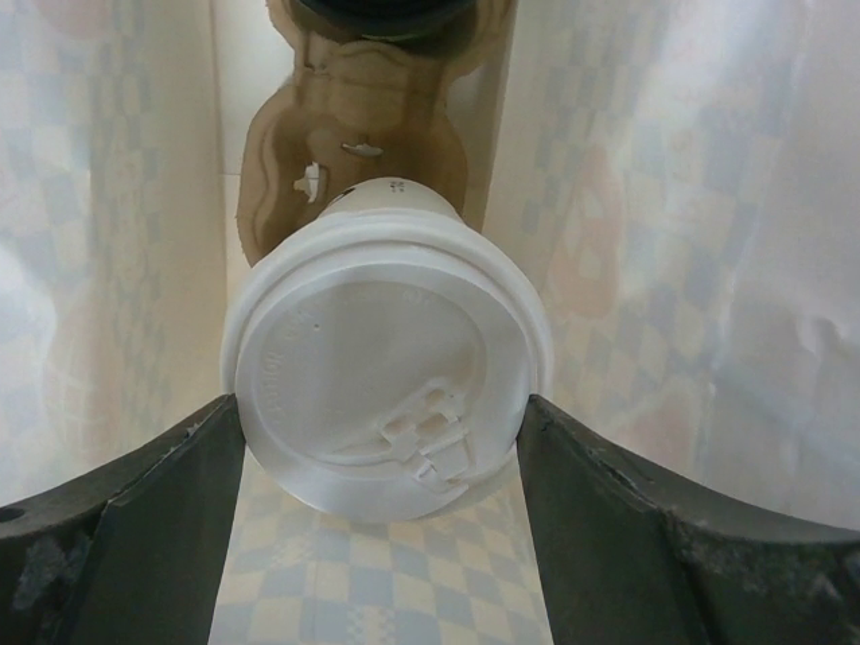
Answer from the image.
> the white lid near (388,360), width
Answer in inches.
Approx. 3.1in.
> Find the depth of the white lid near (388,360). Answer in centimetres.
Approx. 14.1cm.
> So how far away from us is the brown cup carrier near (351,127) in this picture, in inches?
Approx. 10.1in.
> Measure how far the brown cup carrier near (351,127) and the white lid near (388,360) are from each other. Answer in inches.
Approx. 6.0in.
